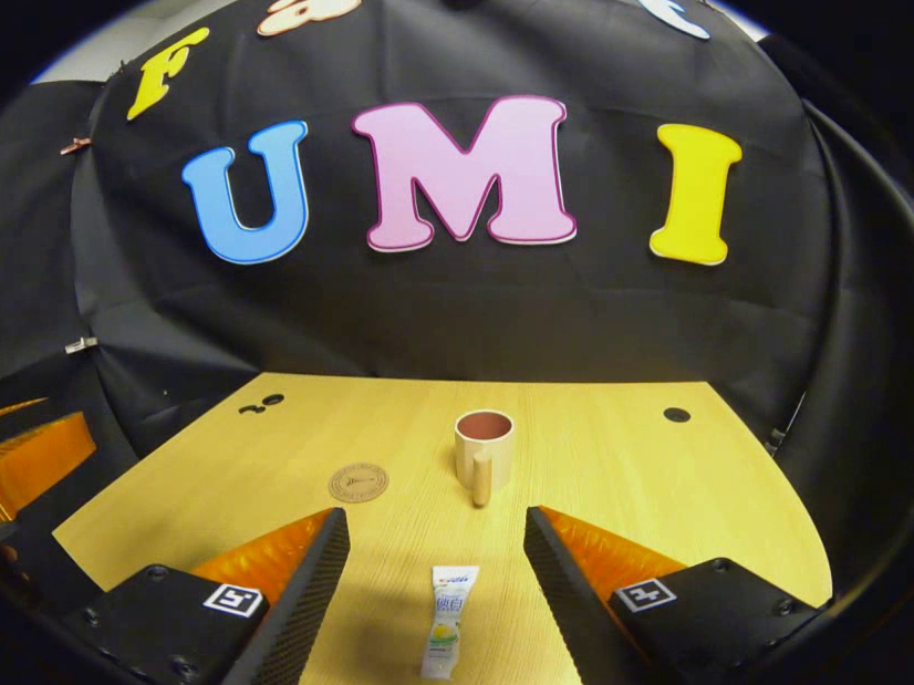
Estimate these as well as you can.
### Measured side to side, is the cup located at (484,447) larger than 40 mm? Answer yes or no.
yes

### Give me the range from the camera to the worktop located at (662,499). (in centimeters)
It's about 36 cm away.

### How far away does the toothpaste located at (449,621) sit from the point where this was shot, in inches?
About 10 in from the camera.

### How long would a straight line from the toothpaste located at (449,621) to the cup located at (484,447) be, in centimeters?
23 cm

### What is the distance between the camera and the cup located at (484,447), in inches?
16 in.

